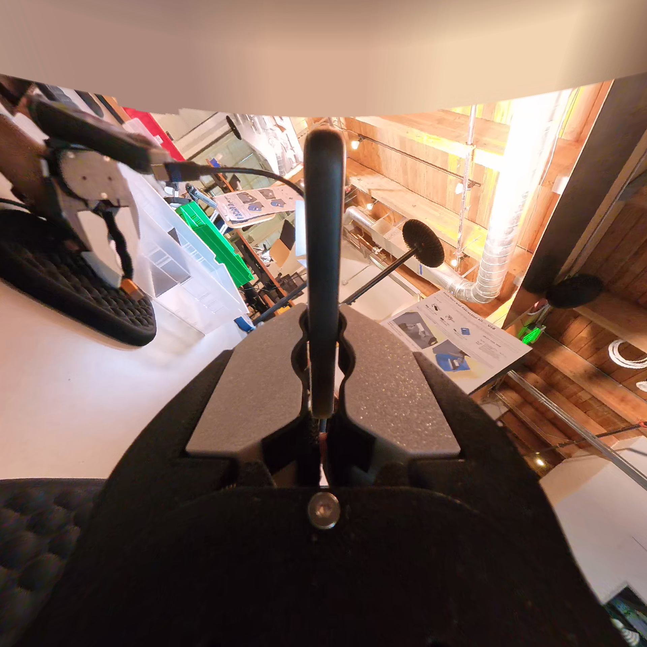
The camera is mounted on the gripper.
**In this picture, how far from the camera is pixel x=627, y=218?**
Around 2.20 meters

**Camera-to-black hub seen at x=324, y=245 range?**
Around 0.09 meters

**Pixel x=438, y=334 and pixel x=224, y=304: which one is nearer to the camera?**
Pixel x=224, y=304

